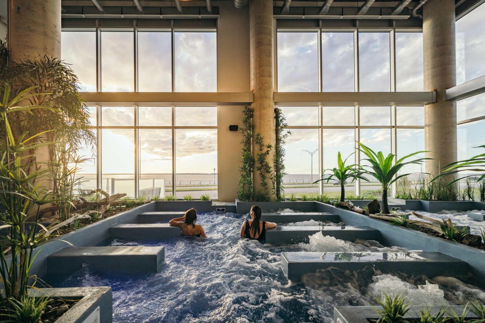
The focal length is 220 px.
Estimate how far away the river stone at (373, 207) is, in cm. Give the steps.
Edges: (374, 199), (374, 214)
Real size ≈ 27.0 cm
Size in the image = 214 - 199 = 15 px
Distance from the camera = focal length × real size / size in the image = 220 × 27.0 / 15 = 396.0 cm
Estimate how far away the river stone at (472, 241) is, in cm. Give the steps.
Edges: (461, 240), (481, 243)
Real size ≈ 22.6 cm
Size in the image = √((481 - 461)² + (243 - 240)²) = 20 px
Distance from the camera = focal length × real size / size in the image = 220 × 22.6 / 20 = 248.6 cm
